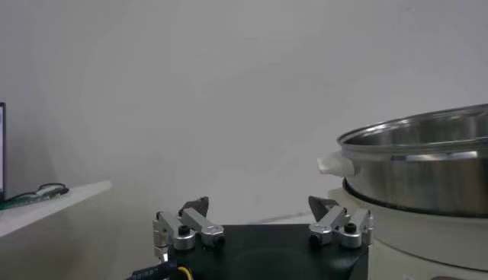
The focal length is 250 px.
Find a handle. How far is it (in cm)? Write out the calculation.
Position in the image: (336, 165)
Endpoints: (319, 168), (352, 162)
Size in pixels = sqrt((352 - 319)^2 + (168 - 162)^2) = 34 px
True size ≈ 4.4 cm
Distance from the camera = focal length * true size / size in pixels = 250 * 4.4 / 34 = 32.4 cm
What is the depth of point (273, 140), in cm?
65.8
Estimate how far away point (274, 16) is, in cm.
62.3
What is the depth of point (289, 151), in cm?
65.8
